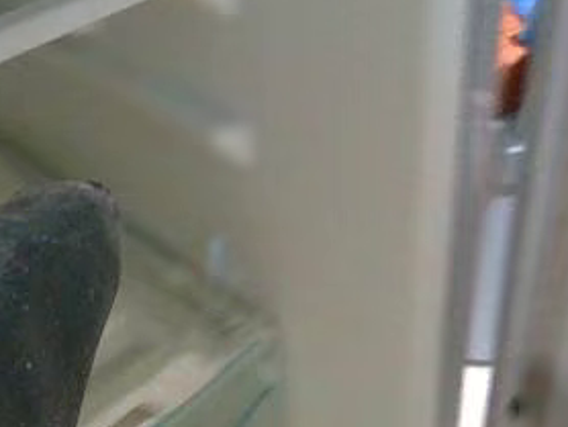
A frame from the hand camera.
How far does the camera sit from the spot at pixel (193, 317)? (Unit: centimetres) That's 38.2 cm.
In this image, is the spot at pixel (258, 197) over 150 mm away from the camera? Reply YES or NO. YES.
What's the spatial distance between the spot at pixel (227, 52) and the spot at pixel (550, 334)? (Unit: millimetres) The distance is about 151 mm.
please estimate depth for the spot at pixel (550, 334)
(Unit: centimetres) Estimated at 28.4 cm.
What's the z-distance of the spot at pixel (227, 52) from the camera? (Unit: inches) 11.8 in or so.
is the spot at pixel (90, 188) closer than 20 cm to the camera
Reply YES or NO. YES.
